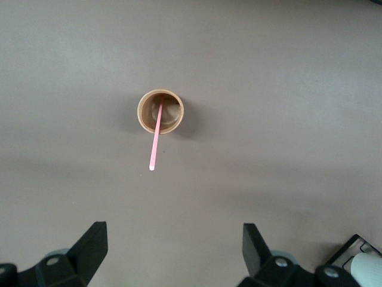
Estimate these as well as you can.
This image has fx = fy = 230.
Depth-wise, along the approach, the chopstick near (154, 144) lies in front of the fingers by 22.3 centimetres.
The distance separating the tan-brown cup near (171, 114) from the fingertips is 38.8 centimetres.
With the gripper as reference, the chopstick near (154, 144) sits to the left.
